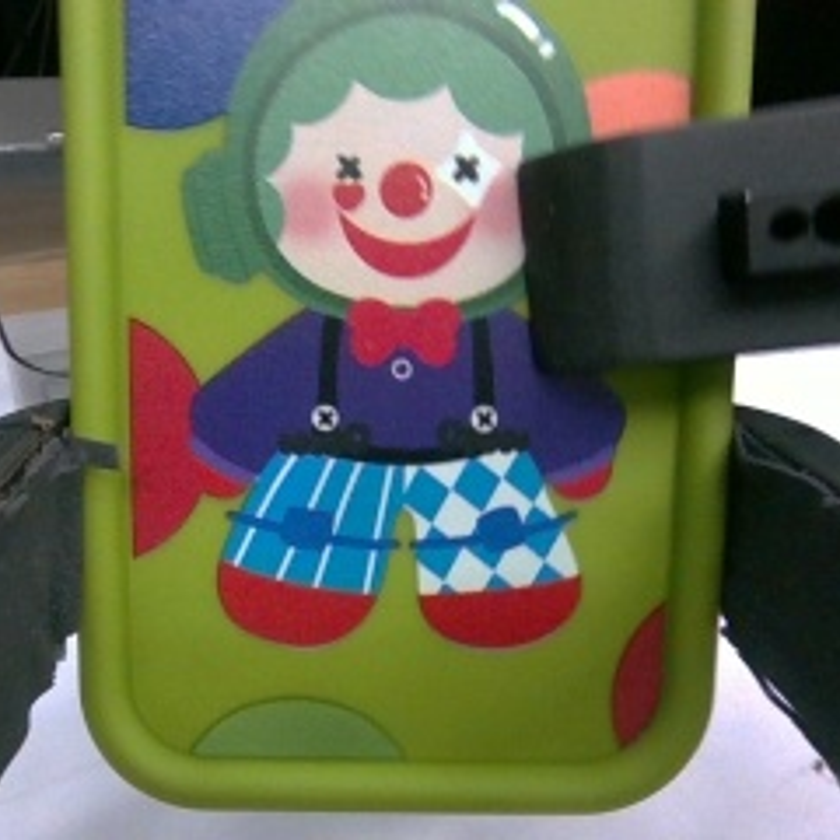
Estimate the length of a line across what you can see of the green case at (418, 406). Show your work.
Actual size: about 7.7 cm
Endpoints: (75, 406), (729, 406)
Apparent size = 729 - 75 = 654 px
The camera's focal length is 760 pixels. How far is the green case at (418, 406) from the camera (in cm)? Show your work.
Depth = focal length * actual size / apparent size = 760 * 7.7 / 654 = 8.9 cm
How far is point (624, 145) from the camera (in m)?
0.074
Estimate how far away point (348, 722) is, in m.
0.099
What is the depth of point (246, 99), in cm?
8.7
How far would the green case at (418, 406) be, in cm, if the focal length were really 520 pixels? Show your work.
Depth = focal length * actual size / apparent size = 520 * 7.7 / 654 = 6.1 cm
